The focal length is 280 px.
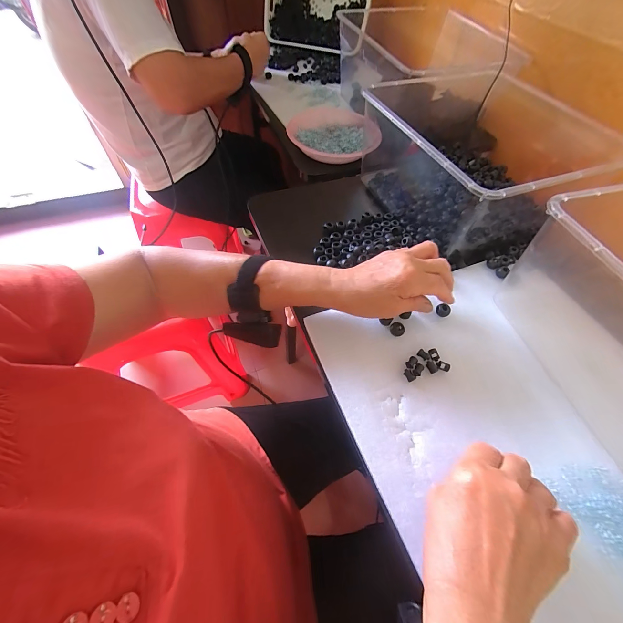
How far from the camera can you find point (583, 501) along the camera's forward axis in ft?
0.866

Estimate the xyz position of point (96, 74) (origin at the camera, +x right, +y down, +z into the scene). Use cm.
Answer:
(-42.6, -47.0, 56.1)

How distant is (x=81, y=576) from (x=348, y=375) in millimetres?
251

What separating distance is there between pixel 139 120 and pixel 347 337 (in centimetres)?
66.7

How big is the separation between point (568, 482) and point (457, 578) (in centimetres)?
18.4

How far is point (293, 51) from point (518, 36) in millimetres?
625

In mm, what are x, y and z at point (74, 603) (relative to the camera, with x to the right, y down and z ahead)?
(-123, 151, 146)

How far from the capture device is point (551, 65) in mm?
550

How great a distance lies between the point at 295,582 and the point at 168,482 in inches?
11.38

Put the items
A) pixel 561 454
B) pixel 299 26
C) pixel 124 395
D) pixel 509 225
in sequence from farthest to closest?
pixel 299 26
pixel 509 225
pixel 561 454
pixel 124 395

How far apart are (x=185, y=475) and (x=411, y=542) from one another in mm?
202

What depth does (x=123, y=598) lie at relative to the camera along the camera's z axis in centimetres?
16.1

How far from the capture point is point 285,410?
0.522 metres

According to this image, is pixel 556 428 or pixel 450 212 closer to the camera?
pixel 556 428

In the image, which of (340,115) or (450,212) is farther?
(340,115)

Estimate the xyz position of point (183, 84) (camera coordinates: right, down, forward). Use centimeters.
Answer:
(-25.0, -44.3, 55.2)

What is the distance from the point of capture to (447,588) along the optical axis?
177mm

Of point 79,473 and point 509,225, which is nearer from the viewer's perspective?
point 79,473

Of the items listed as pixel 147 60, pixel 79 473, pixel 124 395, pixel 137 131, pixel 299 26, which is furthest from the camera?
pixel 299 26

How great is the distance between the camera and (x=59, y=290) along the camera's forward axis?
227mm

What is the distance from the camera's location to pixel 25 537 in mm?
141

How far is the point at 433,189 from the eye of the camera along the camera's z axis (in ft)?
1.594

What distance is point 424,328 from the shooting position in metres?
0.360
